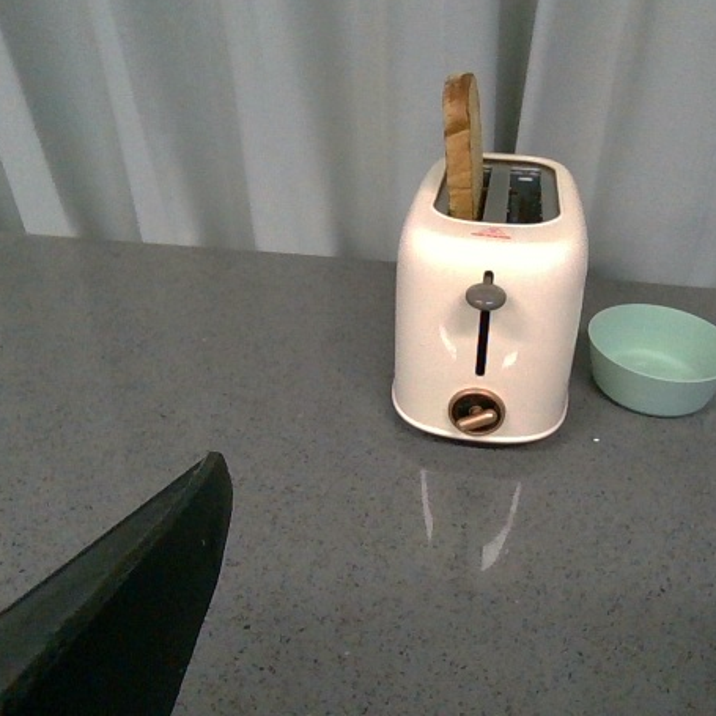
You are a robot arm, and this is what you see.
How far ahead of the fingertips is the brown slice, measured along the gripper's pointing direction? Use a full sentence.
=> The brown slice lies ahead of the gripper tips, along the gripper axis, by 36.4 cm.
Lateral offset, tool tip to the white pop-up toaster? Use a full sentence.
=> The left-right offset of the white pop-up toaster with respect to the end effector is 3.4 cm right.
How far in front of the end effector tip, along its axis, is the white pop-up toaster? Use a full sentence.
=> The gripper's remaining advance to be level with the white pop-up toaster is 25.9 cm.
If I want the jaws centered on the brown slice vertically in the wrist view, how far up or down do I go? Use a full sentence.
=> In gripper coordinates, the vertical delta from the gripper's pointing axis to the brown slice is 0.5 cm up.
